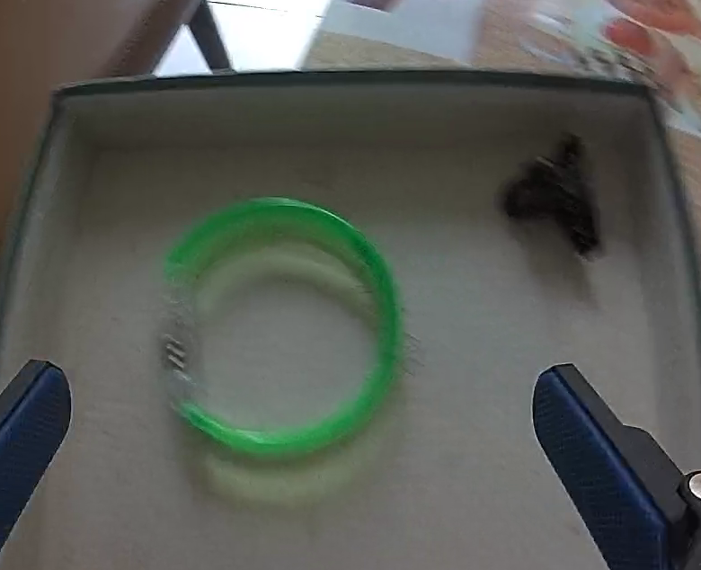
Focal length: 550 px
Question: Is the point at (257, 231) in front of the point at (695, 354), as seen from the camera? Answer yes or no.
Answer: No.

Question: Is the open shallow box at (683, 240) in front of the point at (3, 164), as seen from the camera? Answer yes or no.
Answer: Yes.

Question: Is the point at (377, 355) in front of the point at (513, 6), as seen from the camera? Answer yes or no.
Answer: Yes.

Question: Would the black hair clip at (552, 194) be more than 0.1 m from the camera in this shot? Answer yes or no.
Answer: Yes.

